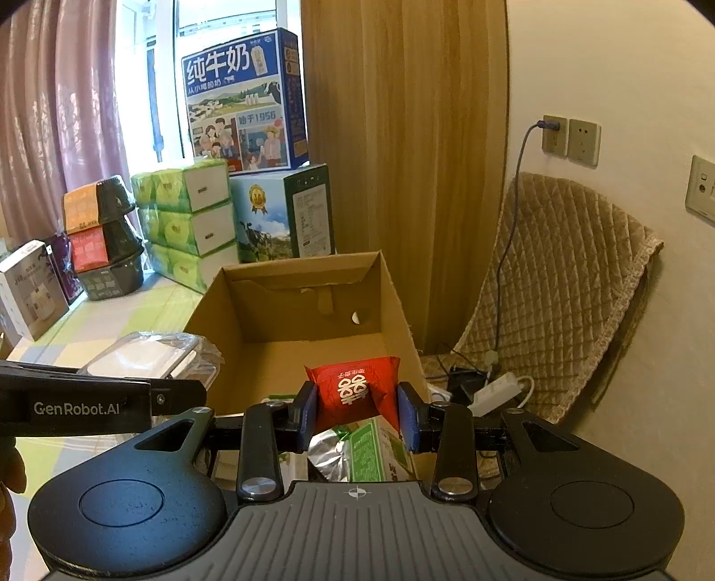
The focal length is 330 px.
What's the depth of the red snack packet @ (355, 386) in this frame (inches)? No need to be exact. Answer in JSON.
=> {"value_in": 5}
Which is the more distant of the point at (468, 517) and the point at (470, 313)? Answer in JSON.
=> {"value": "point at (470, 313)"}
Identify the one closer to the camera: the point at (414, 245) or the point at (294, 144). Answer in JSON.
=> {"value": "point at (294, 144)"}
how much further back is the point at (410, 322) compared to the point at (389, 190)
(Unit: inches) No need to be exact. Answer in JSON.
=> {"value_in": 9}
